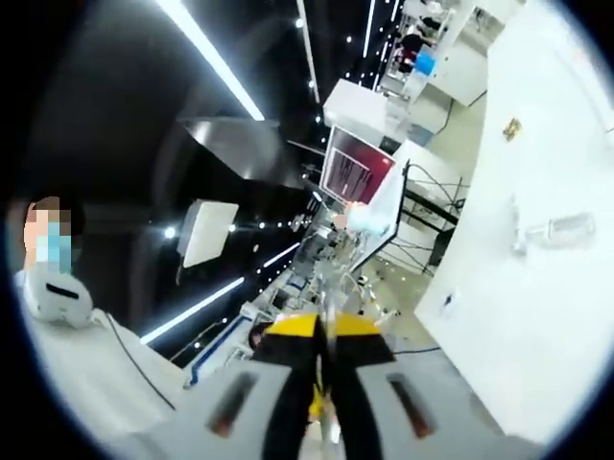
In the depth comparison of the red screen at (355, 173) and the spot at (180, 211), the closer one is the red screen at (355, 173).
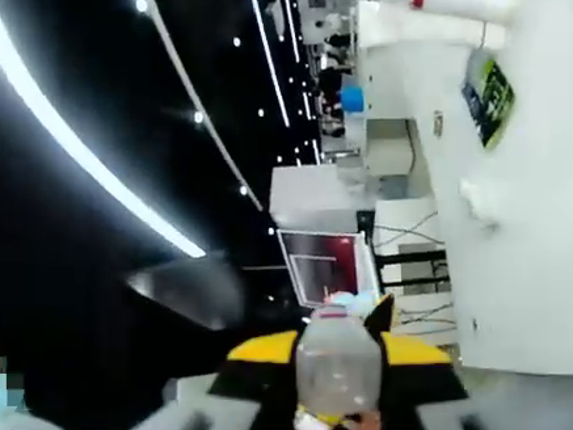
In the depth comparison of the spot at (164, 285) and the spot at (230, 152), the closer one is the spot at (164, 285).
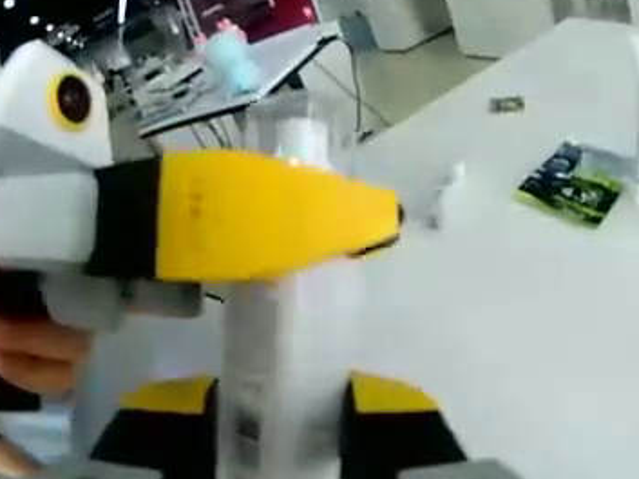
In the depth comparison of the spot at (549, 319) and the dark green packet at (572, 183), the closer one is the spot at (549, 319).
